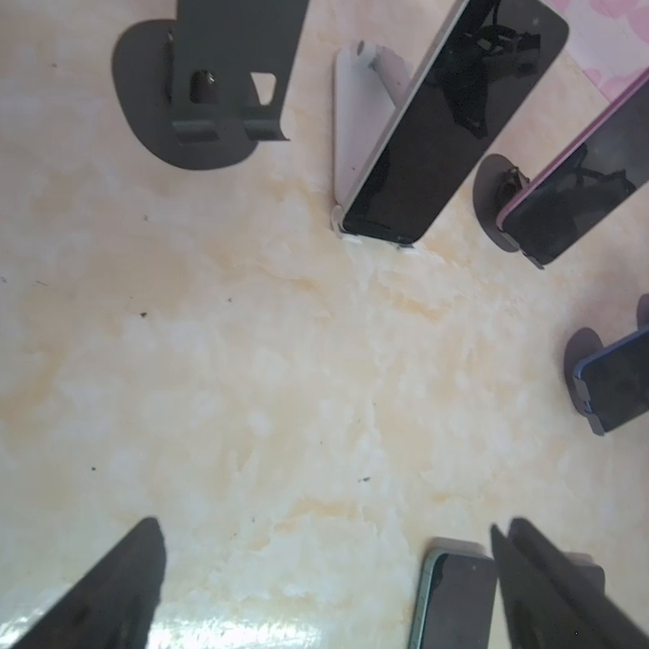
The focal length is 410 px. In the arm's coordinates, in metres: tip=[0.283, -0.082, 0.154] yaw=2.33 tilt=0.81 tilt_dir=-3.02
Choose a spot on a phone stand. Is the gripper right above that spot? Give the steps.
Phone stand: at (188, 61)
Spot straight below the gripper: (178, 451)
Error right in the picture ≈ -0.018 m (as if seen from straight overhead; perspective puts the point's pixel right of the landing spot)
Error up in the picture ≈ 0.163 m
Picture right, in the arm's axes = (cos(yaw), sin(yaw)) = (cos(2.33), sin(2.33)) = (-0.688, 0.725)
Picture up, in the arm's axes = (-sin(yaw), cos(yaw)) = (-0.725, -0.688)
Move = error right · picture right + error up · picture up = -0.018 · (-0.688, 0.725) + 0.163 · (-0.725, -0.688) = (-0.106, -0.125) m
Target = tip + move = (0.283, -0.082) + (-0.106, -0.125) = (0.177, -0.207) m
Distance to move = √((-0.106)² + (-0.125)²) = 0.164 m
Lined up (within 0.02 m)? 0.164 ≥ 0.02, so no
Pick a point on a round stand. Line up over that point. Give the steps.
Round stand: at (498, 183)
Spot straight below the gripper: (178, 451)
Error right in the picture ≈ 0.274 m
Error up in the picture ≈ 0.200 m
Picture right, in the arm's axes = (cos(yaw), sin(yaw)) = (cos(2.33), sin(2.33)) = (-0.688, 0.725)
Picture up, in the arm's axes = (-sin(yaw), cos(yaw)) = (-0.725, -0.688)
Move = error right · picture right + error up · picture up = 0.274 · (-0.688, 0.725) + 0.200 · (-0.725, -0.688) = (-0.334, 0.061) m
Target = tip + move = (0.283, -0.082) + (-0.334, 0.061) = (-0.051, -0.021) m
Distance to move = √((-0.334)² + 0.061²) = 0.340 m
Already lined up (within 0.02 m)? 0.340 ≥ 0.02, so no
